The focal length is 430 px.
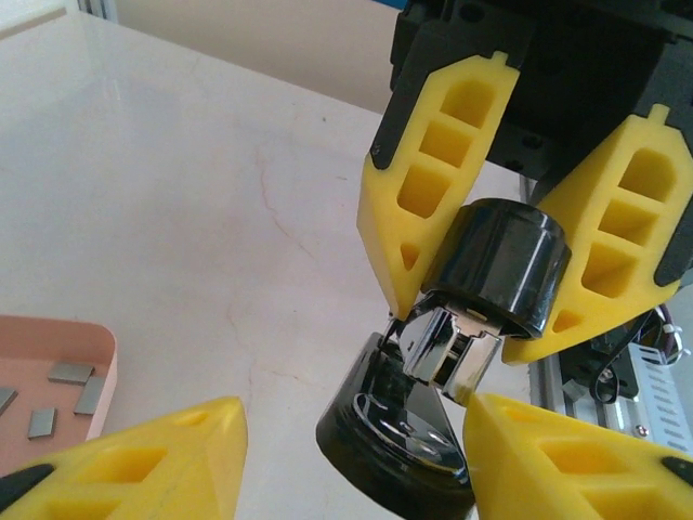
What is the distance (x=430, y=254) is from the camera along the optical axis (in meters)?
0.100

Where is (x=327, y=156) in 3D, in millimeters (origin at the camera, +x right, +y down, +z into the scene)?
(-24, -128, 530)

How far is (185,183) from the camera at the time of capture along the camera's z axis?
44.2 cm

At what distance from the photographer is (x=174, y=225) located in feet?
1.314

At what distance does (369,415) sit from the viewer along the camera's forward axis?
3.39 inches

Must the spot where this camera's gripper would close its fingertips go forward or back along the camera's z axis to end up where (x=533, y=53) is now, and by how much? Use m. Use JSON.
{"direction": "forward", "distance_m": 0.021}

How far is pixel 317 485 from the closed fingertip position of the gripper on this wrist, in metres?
0.220

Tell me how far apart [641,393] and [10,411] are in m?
0.504

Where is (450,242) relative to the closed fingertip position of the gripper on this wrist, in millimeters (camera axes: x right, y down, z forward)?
(22, -39, 2)

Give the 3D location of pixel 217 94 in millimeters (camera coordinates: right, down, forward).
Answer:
(-175, -221, 568)

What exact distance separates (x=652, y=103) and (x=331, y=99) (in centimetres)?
57.7

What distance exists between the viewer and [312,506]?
27.2 cm

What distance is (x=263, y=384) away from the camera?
31.9 cm

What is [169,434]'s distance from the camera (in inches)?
2.89

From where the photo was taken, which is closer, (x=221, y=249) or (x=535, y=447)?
(x=535, y=447)

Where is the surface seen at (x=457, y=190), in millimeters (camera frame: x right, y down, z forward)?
(26, -16, 100)

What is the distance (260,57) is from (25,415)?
0.593m

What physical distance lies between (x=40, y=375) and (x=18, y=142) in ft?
0.895

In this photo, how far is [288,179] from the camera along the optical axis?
483mm

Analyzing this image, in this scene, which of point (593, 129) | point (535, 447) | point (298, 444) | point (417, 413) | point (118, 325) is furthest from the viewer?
point (118, 325)

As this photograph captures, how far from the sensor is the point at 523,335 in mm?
92

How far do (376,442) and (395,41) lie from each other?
4.65 inches

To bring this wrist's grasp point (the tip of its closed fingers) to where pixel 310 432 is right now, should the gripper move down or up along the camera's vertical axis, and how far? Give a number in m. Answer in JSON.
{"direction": "down", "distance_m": 0.088}

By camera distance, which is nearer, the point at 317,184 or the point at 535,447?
the point at 535,447

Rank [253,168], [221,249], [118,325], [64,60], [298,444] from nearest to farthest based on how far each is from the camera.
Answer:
[298,444] < [118,325] < [221,249] < [253,168] < [64,60]

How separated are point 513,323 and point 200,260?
0.335 meters
